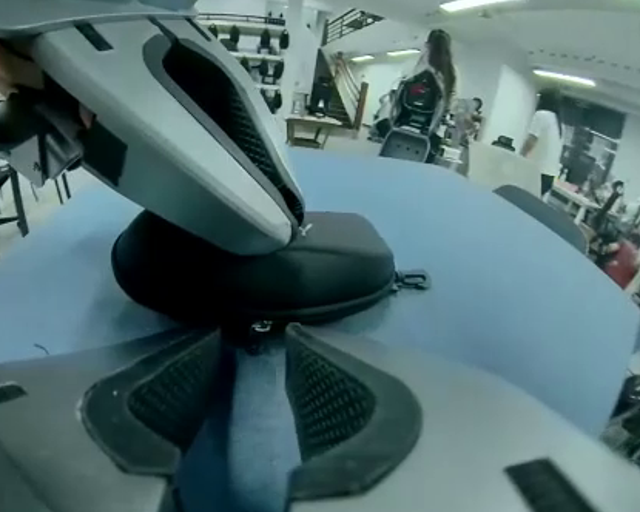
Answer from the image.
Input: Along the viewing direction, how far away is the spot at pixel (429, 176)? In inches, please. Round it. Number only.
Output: 21
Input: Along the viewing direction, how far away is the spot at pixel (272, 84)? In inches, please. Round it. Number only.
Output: 107
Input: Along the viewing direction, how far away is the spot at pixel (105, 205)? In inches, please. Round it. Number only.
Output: 8
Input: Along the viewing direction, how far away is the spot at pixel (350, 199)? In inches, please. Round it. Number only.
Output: 13
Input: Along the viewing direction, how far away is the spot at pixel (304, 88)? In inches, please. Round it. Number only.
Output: 179
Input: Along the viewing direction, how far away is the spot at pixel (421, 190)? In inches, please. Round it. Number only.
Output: 17
